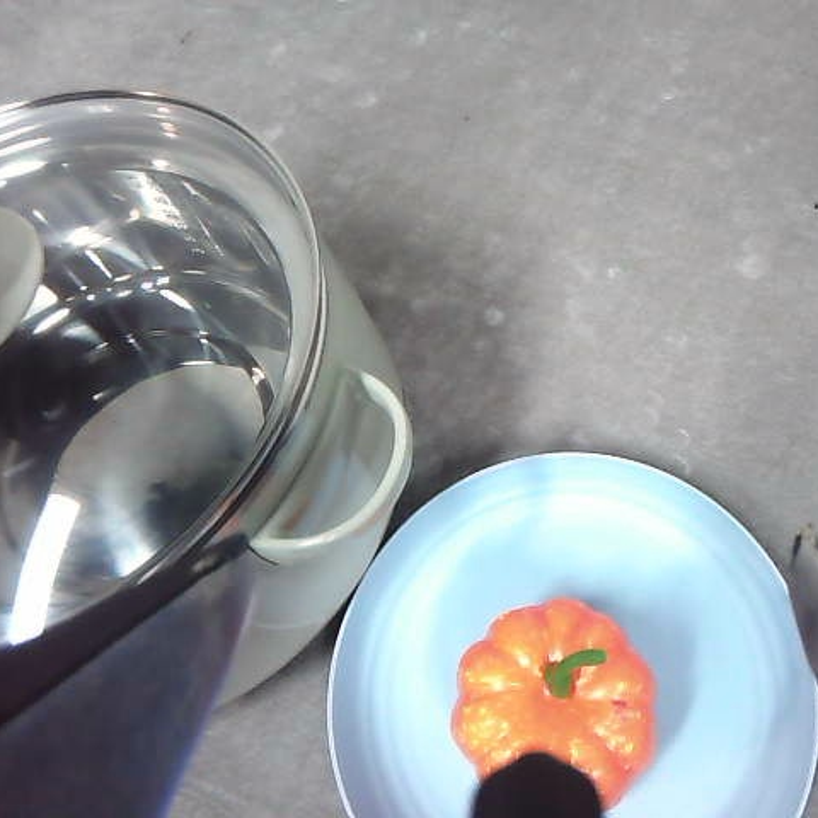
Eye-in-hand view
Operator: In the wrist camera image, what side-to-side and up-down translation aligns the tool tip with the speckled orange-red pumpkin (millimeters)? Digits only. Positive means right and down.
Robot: +11, +122
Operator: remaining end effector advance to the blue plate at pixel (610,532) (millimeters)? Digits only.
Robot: 200
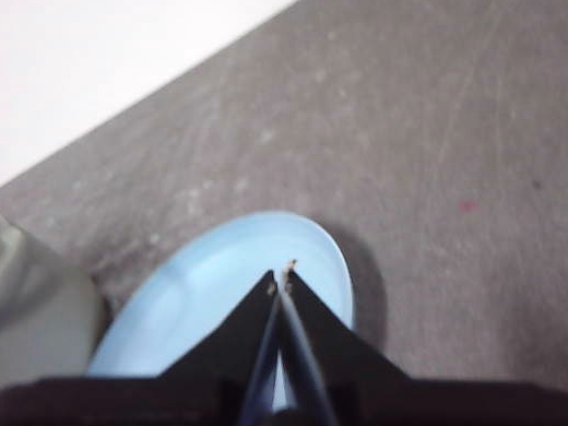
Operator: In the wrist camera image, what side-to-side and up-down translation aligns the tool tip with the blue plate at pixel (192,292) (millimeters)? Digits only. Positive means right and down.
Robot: -65, +133
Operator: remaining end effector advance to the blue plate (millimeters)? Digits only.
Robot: 198
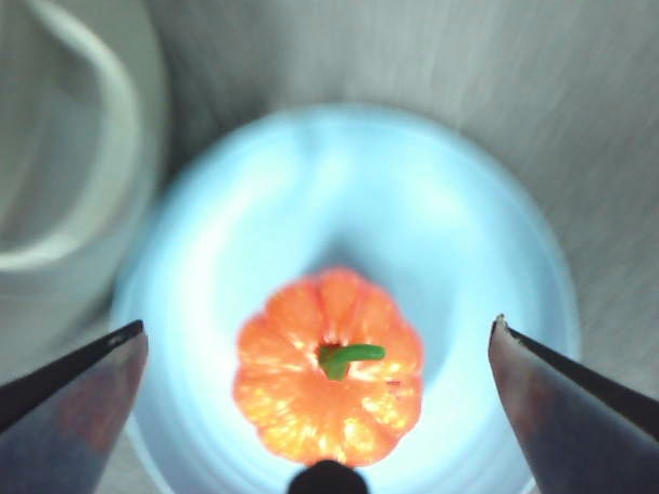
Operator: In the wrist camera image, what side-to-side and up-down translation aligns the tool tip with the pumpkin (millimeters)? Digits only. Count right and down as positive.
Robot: +4, +44
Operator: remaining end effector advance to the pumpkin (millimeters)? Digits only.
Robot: 36
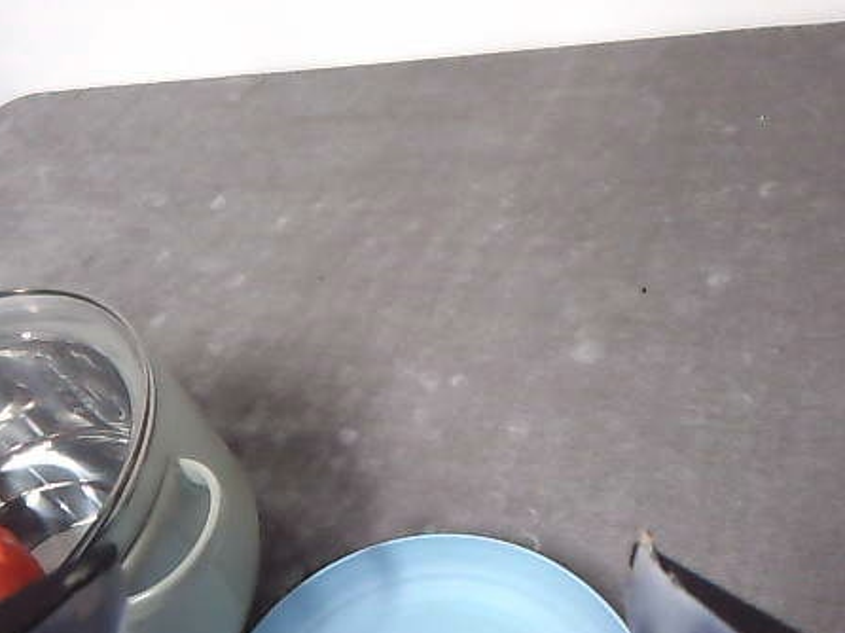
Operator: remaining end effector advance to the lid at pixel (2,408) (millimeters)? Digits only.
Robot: 321
